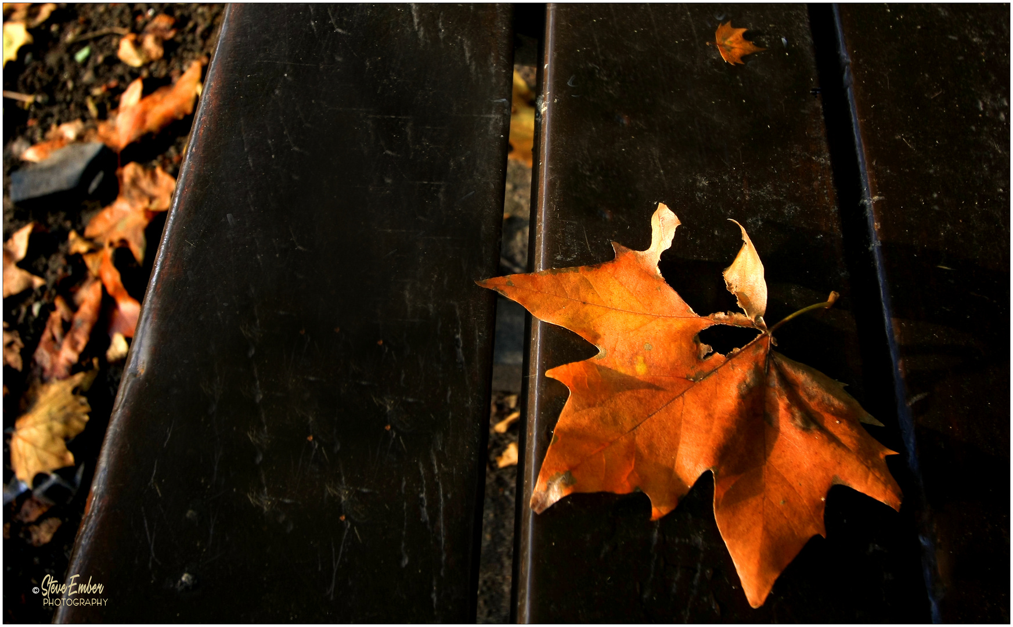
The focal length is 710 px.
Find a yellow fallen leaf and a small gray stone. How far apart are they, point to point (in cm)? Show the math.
Yellow fallen leaf: pixel (50, 426), depth ≈ 40.2 cm
Small gray stone: pixel (65, 172), depth ≈ 46.0 cm
Offset in the image plane ≈ 15.8 cm
Depth offset = 46.0 − 40.2 = 5.8 cm
Distance = √(offset in the image plane² + depth offset²) = √(15.8² + 5.8²) = 16.8 cm
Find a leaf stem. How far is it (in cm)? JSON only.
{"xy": [807, 310], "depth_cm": 25.9}
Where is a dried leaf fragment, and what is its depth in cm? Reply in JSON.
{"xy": [695, 409], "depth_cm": 24.1}
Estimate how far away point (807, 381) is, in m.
0.247
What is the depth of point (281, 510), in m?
0.248
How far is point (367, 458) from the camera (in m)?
0.253
